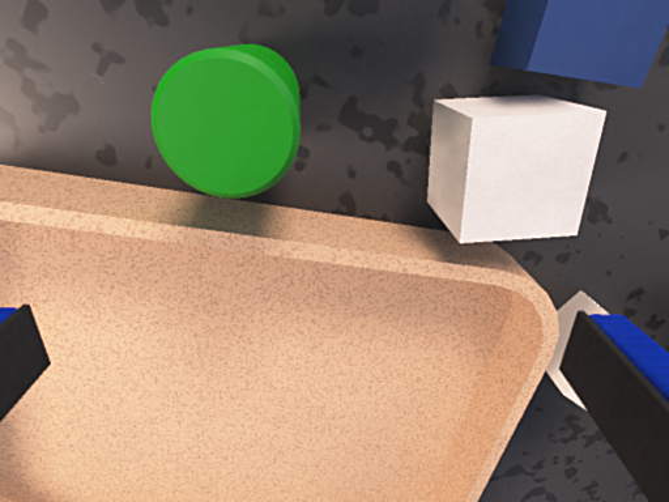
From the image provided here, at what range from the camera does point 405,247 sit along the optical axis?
13.3cm

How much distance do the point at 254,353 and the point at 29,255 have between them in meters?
0.084

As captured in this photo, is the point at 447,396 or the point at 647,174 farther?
the point at 447,396

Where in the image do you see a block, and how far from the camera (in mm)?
(511, 166), 109 mm

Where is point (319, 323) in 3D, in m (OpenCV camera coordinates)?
(-0.006, 0.028, 0.163)

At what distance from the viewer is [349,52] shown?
125 millimetres

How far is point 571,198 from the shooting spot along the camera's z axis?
114 millimetres

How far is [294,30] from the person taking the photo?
121 millimetres

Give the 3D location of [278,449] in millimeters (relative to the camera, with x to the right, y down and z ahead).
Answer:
(-25, 89, 193)

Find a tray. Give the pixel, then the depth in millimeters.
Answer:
(258,351), 167 millimeters

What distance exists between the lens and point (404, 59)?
12.7cm

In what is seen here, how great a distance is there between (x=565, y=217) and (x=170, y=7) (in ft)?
0.400

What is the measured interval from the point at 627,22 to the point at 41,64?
15.5 centimetres

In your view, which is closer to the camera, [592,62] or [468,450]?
[592,62]

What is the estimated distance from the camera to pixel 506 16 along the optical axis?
12.1 cm

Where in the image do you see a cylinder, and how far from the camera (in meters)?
[229,119], 0.078 meters

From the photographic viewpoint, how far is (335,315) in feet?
0.533

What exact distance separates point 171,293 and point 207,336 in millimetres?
22

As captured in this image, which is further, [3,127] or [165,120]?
[3,127]

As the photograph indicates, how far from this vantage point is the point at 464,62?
0.128m
